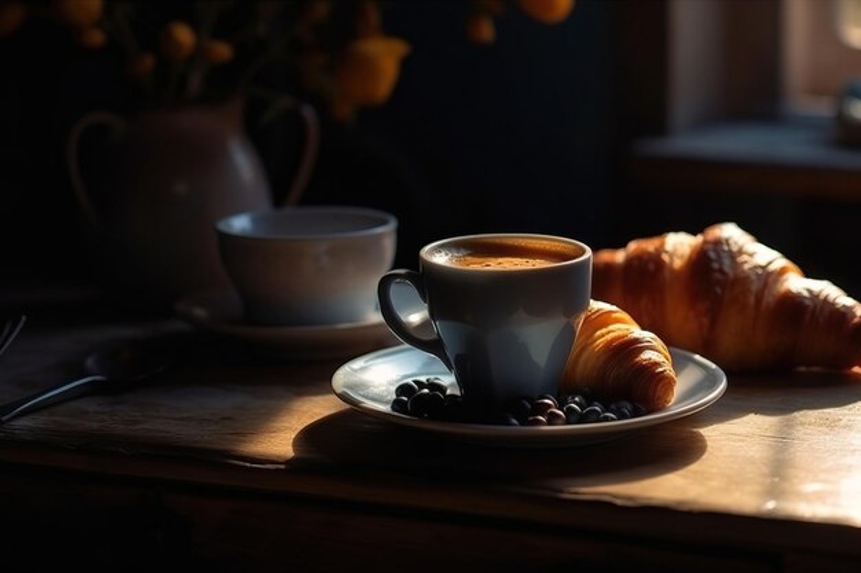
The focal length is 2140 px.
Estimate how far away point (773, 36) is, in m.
1.486
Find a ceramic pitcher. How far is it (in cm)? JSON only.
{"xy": [175, 193], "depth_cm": 121.4}
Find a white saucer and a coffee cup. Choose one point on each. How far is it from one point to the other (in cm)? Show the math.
White saucer: at (411, 362), depth: about 103.8 cm
Coffee cup: at (497, 311), depth: about 93.9 cm
Difference across the image: about 4.6 cm
Depth difference = 103.8 - 93.9 = 9.9 cm
Distance = sqrt(difference across the image^2 + depth difference^2) = sqrt(4.6^2 + 9.9^2) = 10.9 cm
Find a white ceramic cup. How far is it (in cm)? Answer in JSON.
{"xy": [308, 263], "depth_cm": 110.3}
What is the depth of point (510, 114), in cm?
147.6
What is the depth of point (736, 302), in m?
1.045
